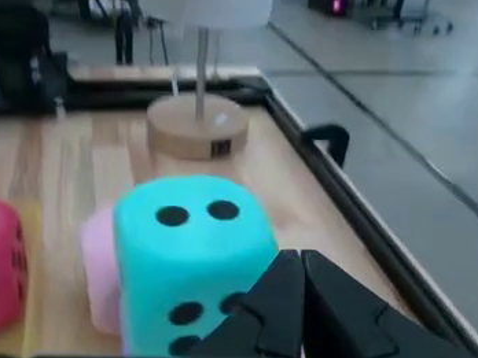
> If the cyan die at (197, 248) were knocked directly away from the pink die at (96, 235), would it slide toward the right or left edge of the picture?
right
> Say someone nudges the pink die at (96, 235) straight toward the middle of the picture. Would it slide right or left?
right
